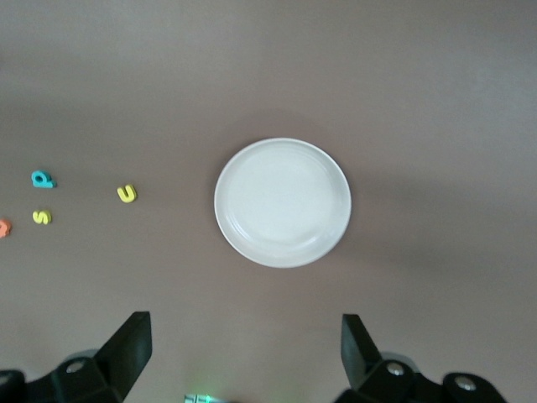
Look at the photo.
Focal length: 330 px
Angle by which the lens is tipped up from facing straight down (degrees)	19
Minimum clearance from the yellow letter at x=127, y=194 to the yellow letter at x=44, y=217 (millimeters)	128
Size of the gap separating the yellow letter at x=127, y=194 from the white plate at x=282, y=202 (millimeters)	128
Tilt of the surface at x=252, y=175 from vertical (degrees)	87
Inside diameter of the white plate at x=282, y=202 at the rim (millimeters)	192
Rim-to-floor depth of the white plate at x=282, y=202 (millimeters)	18
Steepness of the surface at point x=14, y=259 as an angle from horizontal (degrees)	0
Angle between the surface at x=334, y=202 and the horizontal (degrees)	23
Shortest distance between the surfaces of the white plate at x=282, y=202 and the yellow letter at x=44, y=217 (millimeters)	277
